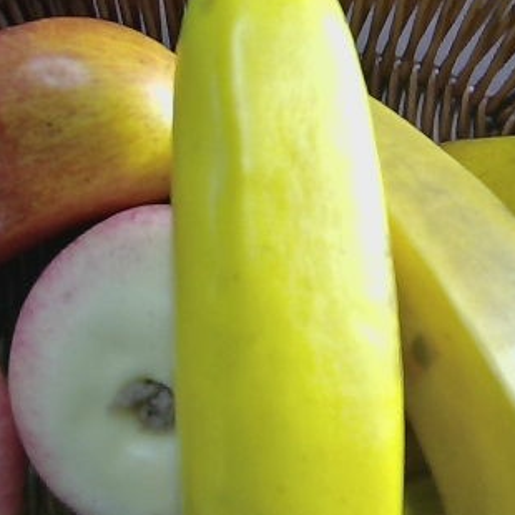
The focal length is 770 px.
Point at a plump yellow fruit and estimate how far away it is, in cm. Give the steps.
Location: (288, 358)
Edge pixels: (177, 266), (390, 264)
Size in pixels = sqrt((390 - 177)^2 + (266 - 264)^2) = 213 px
Real size ≈ 3.0 cm
Depth = focal length * real size / size in pixels = 770 * 3.0 / 213 = 10.8 cm
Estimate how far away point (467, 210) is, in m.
0.125
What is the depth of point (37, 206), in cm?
18.0
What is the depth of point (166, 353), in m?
0.159
